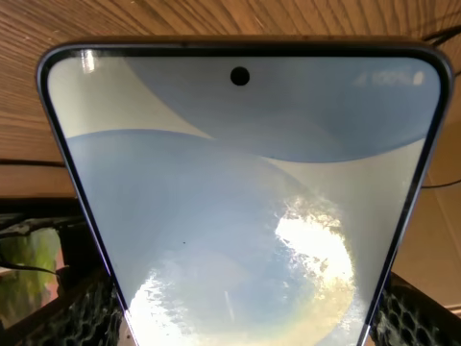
> How far up or down in the gripper frame must the TCP shift to be aligned with the phone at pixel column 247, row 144 in centimeters?
4.8 centimeters up.
